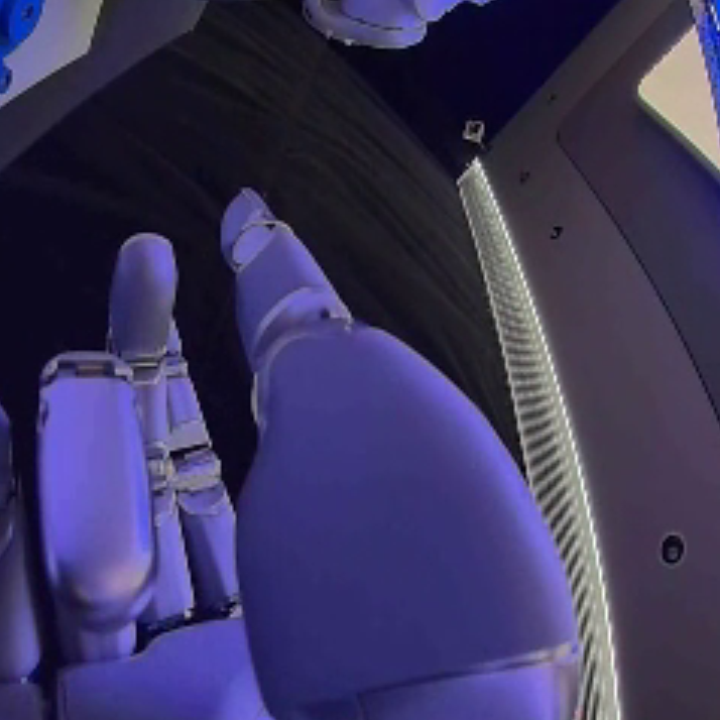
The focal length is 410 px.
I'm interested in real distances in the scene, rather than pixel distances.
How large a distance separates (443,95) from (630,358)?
80.40 inches

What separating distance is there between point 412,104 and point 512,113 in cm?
76.0

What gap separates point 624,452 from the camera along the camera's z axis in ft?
4.396

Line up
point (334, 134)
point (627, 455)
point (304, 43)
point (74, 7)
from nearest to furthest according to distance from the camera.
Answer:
point (74, 7)
point (627, 455)
point (334, 134)
point (304, 43)

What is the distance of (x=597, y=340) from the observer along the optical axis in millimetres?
1623

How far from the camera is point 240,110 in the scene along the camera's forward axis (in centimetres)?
125.8

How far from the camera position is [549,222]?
214.9 centimetres

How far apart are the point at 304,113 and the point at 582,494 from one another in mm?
1606

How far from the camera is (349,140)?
1.814 m

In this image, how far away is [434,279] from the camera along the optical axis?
173.6cm

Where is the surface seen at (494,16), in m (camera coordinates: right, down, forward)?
(1.018, -1.870, 2.459)

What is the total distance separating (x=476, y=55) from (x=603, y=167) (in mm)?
1209

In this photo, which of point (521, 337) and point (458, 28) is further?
point (458, 28)

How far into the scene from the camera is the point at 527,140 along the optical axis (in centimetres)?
259.7

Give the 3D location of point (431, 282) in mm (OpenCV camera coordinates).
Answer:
(298, -254, 1702)

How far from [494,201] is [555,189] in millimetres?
498

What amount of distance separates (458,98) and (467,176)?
0.466 m

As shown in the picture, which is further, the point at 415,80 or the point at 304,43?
the point at 415,80

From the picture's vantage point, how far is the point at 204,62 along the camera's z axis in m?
1.250

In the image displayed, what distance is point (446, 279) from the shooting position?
1.847m

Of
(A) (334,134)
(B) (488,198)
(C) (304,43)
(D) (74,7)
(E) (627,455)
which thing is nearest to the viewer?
(D) (74,7)

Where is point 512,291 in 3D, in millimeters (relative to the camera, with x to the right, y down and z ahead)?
(814, -285, 2125)

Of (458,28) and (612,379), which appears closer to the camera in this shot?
(612,379)
